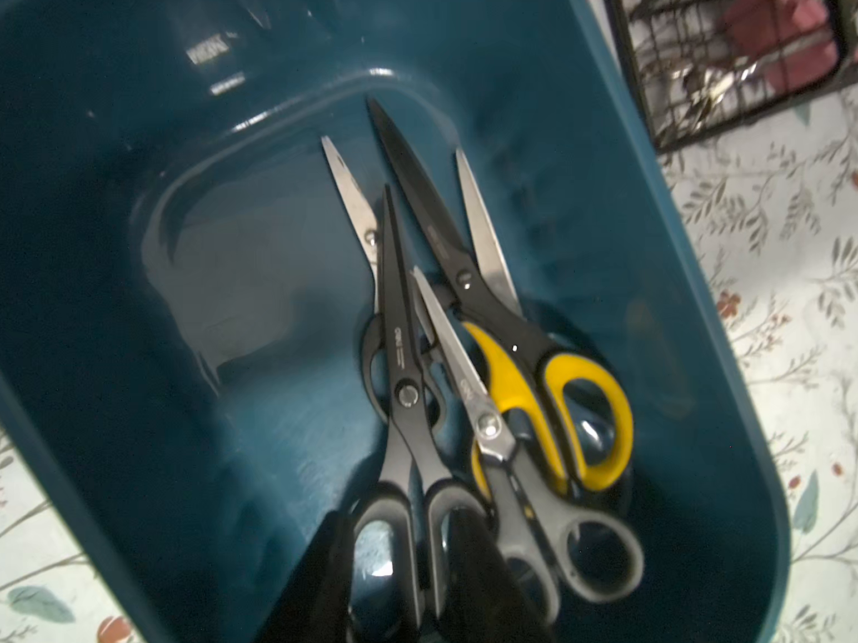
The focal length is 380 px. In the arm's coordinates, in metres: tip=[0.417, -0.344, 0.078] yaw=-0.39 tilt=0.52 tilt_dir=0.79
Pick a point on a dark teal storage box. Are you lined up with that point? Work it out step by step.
Dark teal storage box: pixel (134, 256)
Going straight down, the gripper lands at: (366, 453)
Gap right in the picture ≈ -0.082 m
Gap up in the picture ≈ 0.071 m
Picture right, in the arm's axes = (cos(yaw), sin(yaw)) = (cos(-0.39), sin(-0.39)) = (0.925, -0.380)
Picture up, in the arm's axes = (-sin(yaw), cos(yaw)) = (0.380, 0.925)
Move = gap right × picture right + gap up × picture up = -0.082 × (0.925, -0.380) + 0.071 × (0.380, 0.925) = (-0.049, 0.097) m
Goal = tip + move = (0.417, -0.344) + (-0.049, 0.097) = (0.368, -0.247) m
Distance to move = √((-0.049)² + 0.097²) = 0.109 m
Lined up (within 0.02 m)? 0.109 ≥ 0.02, so no
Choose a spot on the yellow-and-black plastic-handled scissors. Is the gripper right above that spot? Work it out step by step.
Yellow-and-black plastic-handled scissors: pixel (535, 367)
Going straight down, the gripper lands at: (366, 453)
Gap right in the picture ≈ 0.057 m
Gap up in the picture ≈ 0.034 m
Picture right, in the arm's axes = (cos(yaw), sin(yaw)) = (cos(-0.39), sin(-0.39)) = (0.925, -0.380)
Picture up, in the arm's axes = (-sin(yaw), cos(yaw)) = (0.380, 0.925)
Move = gap right × picture right + gap up × picture up = 0.057 × (0.925, -0.380) + 0.034 × (0.380, 0.925) = (0.066, 0.010) m
Goal = tip + move = (0.417, -0.344) + (0.066, 0.010) = (0.483, -0.334) m
Distance to move = √(0.066² + 0.010²) = 0.067 m
Lined up (within 0.02 m)? 0.067 ≥ 0.02, so no
